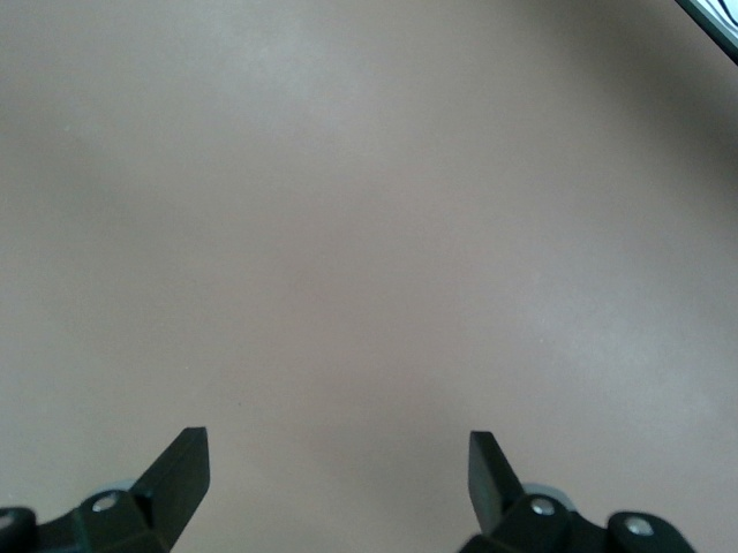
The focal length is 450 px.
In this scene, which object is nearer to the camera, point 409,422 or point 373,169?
point 373,169

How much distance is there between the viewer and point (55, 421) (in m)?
0.52

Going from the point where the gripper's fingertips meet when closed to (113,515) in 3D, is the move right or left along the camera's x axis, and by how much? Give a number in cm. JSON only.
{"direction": "left", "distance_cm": 4.9}

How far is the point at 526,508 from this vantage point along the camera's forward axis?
104 millimetres

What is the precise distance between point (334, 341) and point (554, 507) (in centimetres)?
41.7

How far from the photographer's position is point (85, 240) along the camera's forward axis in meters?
0.49

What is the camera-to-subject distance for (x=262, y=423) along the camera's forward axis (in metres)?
0.52

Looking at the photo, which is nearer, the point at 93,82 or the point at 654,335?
the point at 93,82

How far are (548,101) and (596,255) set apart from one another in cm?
17.7

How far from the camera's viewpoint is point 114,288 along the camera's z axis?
1.644ft

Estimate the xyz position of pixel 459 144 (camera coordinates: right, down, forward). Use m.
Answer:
(0.095, -0.145, 0.483)

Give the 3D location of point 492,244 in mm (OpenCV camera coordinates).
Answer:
(135, -37, 497)

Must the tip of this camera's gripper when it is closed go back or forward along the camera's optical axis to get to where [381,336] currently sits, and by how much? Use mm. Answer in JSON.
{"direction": "forward", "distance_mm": 347}

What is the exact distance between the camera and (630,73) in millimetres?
473

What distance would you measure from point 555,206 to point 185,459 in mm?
464

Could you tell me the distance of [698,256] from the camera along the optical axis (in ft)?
1.64

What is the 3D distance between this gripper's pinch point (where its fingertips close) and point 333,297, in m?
0.34

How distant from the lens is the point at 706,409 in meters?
0.53

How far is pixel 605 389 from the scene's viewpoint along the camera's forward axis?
1.709 ft

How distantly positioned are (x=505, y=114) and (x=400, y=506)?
0.47 meters

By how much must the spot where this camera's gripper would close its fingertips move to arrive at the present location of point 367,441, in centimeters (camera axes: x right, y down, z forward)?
(0.5, 13.4, 36.3)

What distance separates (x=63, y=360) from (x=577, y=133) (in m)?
0.63

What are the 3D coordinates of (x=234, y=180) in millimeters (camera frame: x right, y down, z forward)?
(-150, -107, 486)

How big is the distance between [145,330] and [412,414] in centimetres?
32.2
